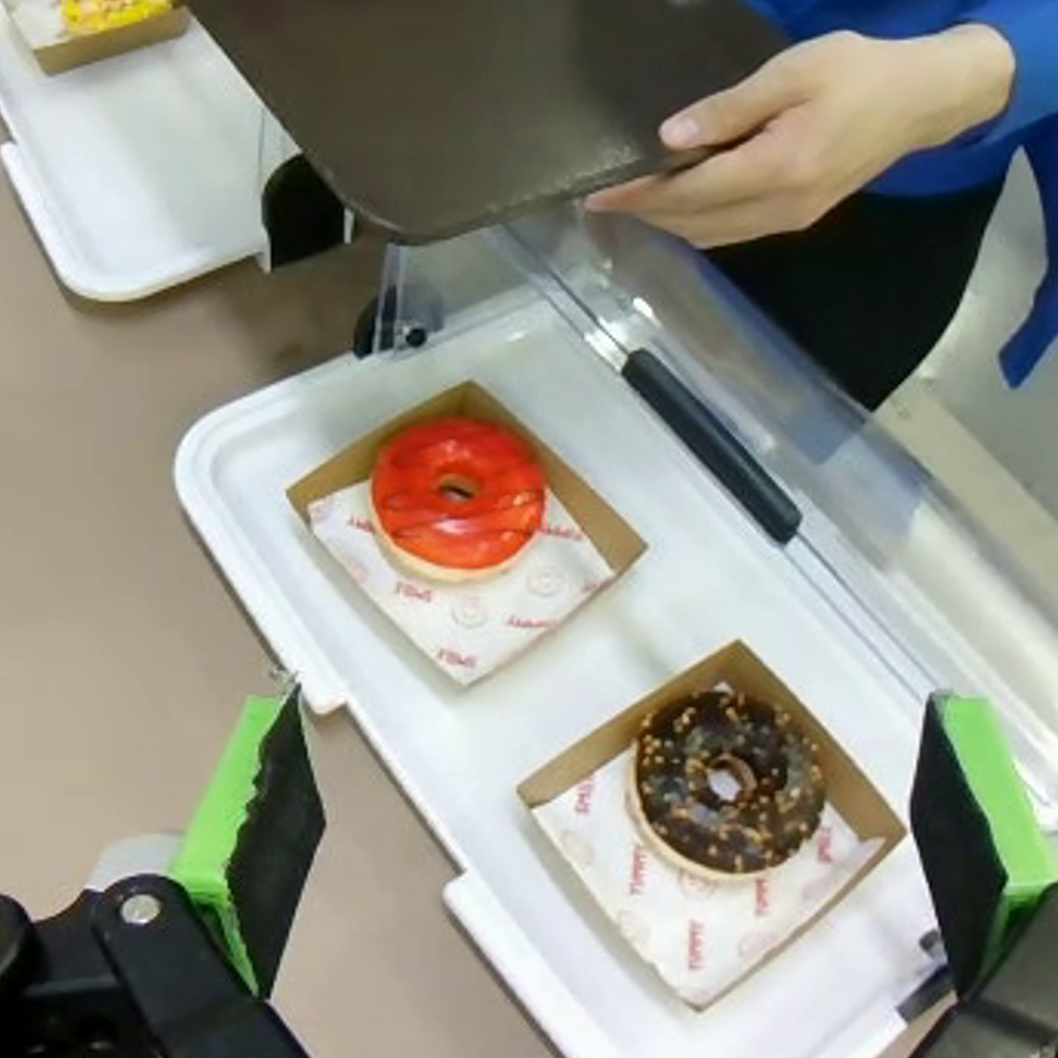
If the red donut @ (456, 484) and the dark chocolate donut @ (718, 742) were packed into a tray keeping their left-to-right order from the photo, which end would the dark chocolate donut @ (718, 742) go in, left or right?
right
Suppose the dark chocolate donut @ (718, 742) is dragged straight away from the red donut @ (456, 484). Which way does it move in the camera's view, left or right?
right
